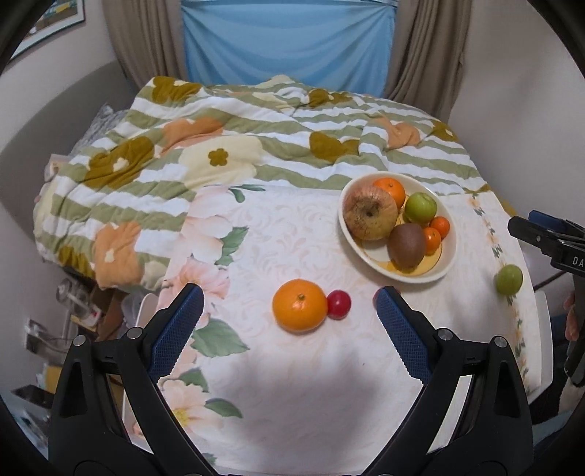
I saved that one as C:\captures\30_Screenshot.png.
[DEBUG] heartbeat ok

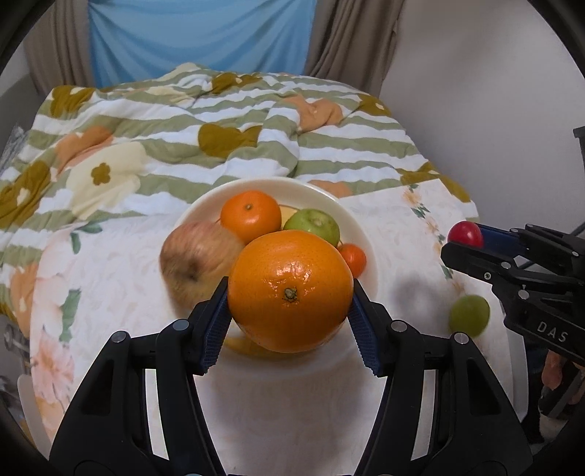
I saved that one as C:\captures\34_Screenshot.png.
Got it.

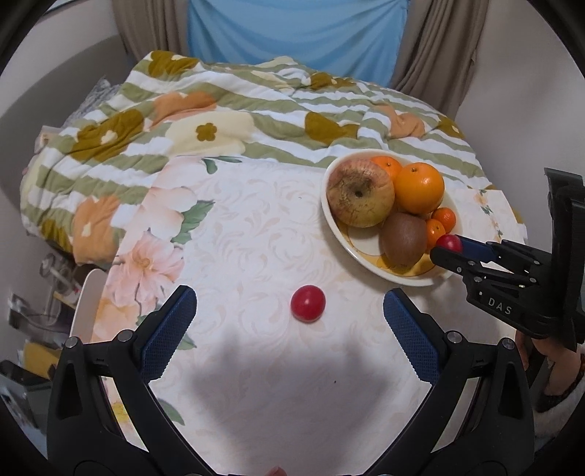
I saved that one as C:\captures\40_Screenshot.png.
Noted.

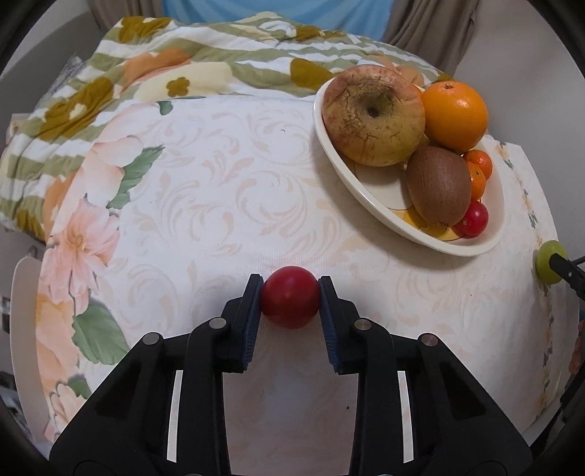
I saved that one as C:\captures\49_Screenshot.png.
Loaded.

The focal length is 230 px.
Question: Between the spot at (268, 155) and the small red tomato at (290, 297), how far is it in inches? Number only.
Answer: 4.3

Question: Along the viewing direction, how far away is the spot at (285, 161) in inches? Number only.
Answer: 6.6

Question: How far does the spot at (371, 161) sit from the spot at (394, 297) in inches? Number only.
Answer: 3.5

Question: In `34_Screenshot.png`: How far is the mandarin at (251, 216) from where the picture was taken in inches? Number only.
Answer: 7.5

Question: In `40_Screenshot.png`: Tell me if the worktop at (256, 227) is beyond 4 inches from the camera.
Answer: yes

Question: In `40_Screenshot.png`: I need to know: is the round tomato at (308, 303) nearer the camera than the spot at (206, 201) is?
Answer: yes

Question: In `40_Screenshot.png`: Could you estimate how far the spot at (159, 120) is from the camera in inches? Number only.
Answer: 25.5

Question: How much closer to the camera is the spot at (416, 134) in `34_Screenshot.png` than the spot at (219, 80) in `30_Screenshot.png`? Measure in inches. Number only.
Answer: 13.0

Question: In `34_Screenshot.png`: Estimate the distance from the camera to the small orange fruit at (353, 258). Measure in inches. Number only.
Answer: 7.7

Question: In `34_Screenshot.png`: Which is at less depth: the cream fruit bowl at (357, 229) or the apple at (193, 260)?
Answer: apple

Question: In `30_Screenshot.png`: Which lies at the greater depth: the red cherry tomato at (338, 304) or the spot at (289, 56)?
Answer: spot at (289, 56)

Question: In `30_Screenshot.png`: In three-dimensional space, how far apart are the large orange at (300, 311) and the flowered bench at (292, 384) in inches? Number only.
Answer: 3.5

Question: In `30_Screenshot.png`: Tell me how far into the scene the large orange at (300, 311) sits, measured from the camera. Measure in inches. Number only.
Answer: 8.2

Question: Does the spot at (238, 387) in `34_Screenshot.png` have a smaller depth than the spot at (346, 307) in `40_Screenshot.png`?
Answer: yes

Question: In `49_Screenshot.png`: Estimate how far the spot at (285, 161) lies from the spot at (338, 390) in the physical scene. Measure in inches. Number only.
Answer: 6.3

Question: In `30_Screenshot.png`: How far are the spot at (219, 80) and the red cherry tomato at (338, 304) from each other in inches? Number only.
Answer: 60.5

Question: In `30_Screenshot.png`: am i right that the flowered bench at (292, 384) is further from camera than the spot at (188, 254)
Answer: no

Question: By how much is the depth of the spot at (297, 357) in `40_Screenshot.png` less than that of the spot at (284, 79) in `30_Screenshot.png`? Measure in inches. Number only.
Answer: 34.8

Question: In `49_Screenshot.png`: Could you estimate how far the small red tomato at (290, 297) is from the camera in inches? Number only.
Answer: 3.9

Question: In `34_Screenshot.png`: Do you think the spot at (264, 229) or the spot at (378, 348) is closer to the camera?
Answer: spot at (378, 348)

